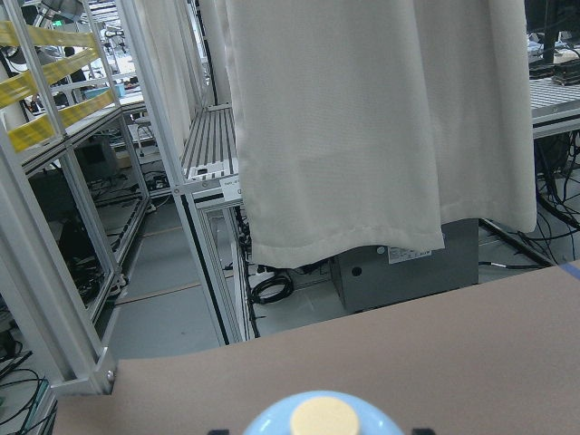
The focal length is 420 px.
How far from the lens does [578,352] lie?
27.0 cm

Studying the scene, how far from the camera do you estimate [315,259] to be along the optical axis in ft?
3.150

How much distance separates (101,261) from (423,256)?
5.354 feet

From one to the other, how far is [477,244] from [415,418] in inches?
45.56

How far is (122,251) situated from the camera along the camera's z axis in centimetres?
239.7

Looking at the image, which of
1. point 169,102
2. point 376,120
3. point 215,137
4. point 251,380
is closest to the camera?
point 251,380

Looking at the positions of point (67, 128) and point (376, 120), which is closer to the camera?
point (376, 120)

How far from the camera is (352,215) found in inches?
37.97

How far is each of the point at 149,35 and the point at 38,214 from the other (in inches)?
28.43

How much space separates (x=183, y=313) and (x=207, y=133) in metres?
0.932

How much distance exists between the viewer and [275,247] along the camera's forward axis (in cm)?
93.4

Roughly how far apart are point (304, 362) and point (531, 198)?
2.590 ft

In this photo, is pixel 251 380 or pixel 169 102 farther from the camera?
pixel 169 102

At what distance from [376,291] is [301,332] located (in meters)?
1.042

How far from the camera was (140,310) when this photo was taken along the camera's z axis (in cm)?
202.8

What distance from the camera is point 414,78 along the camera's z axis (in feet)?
2.593

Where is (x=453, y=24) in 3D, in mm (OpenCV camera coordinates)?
(325, -386, 834)

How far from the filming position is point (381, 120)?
0.862 m

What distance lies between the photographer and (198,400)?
0.288 m

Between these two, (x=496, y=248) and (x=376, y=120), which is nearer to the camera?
(x=376, y=120)

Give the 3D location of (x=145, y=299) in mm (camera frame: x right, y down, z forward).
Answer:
(-725, 403, 2110)

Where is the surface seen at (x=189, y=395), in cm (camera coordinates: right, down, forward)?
(-7.0, 12.3, 29.3)

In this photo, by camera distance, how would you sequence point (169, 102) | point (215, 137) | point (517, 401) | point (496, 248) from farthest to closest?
1. point (496, 248)
2. point (215, 137)
3. point (169, 102)
4. point (517, 401)
